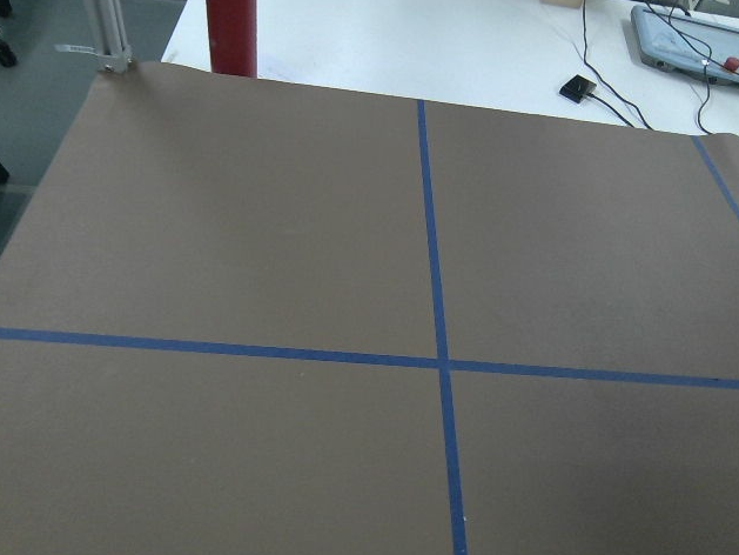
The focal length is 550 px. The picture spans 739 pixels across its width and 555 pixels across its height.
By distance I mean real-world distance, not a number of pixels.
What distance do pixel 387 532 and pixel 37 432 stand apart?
26.3cm

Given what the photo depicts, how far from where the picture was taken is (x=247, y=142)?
58.6 cm

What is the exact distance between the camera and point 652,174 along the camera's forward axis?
2.141ft

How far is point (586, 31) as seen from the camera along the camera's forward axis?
104.3 centimetres

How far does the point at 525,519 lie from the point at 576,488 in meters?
0.051

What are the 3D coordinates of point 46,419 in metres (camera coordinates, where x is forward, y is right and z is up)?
(0.399, -0.237, -0.104)

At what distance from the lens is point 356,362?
18.11 inches

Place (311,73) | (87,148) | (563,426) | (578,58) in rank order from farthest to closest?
(578,58), (311,73), (87,148), (563,426)

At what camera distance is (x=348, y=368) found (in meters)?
0.456

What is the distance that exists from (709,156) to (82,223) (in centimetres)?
72.4

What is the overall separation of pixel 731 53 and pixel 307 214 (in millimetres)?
941

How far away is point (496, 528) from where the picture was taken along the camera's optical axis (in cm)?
40.1

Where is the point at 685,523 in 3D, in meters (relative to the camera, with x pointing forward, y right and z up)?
(0.423, 0.247, -0.193)

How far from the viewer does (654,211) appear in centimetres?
61.6

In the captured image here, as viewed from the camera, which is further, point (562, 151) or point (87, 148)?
point (562, 151)

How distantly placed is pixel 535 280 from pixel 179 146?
388mm

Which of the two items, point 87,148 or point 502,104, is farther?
point 502,104

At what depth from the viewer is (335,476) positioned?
0.406m

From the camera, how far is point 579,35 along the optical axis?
1.030 m

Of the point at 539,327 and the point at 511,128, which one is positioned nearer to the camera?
the point at 539,327

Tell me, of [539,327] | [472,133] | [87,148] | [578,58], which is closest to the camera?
[539,327]

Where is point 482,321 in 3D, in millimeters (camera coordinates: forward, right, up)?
(501, 104, -40)

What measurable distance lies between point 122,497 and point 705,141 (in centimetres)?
76.3
